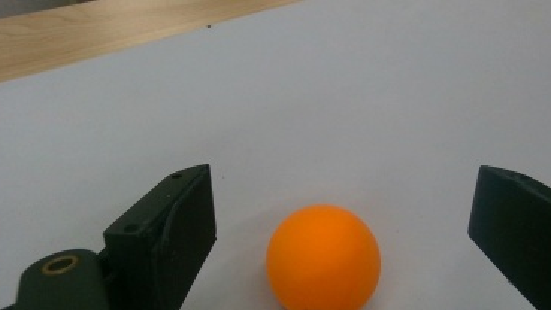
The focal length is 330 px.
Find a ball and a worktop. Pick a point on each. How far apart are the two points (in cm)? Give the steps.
Ball: pixel (324, 263), depth ≈ 10.2 cm
Worktop: pixel (409, 96), depth ≈ 20.4 cm
Gap in the image plane ≈ 9.8 cm
Depth gap = 20.4 - 10.2 = 10.2 cm
Total distance = sqrt(gap in the image plane^2 + depth gap^2) = sqrt(9.8^2 + 10.2^2) = 14.1 cm
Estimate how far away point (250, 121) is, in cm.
17.7
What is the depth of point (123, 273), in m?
0.067
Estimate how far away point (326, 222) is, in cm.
10.8
